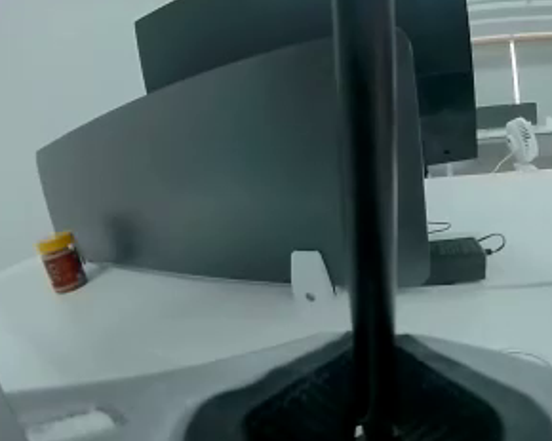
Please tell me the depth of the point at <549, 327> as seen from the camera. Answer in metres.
I'd estimate 0.157m.

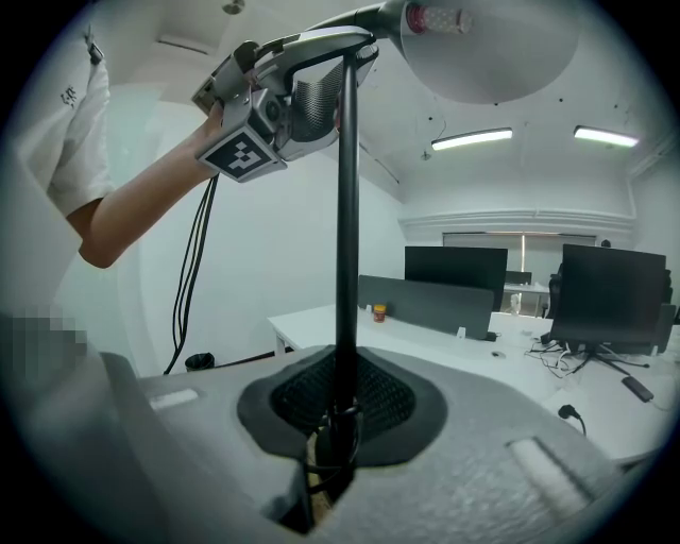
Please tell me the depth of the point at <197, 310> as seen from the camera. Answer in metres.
I'd estimate 1.031m.

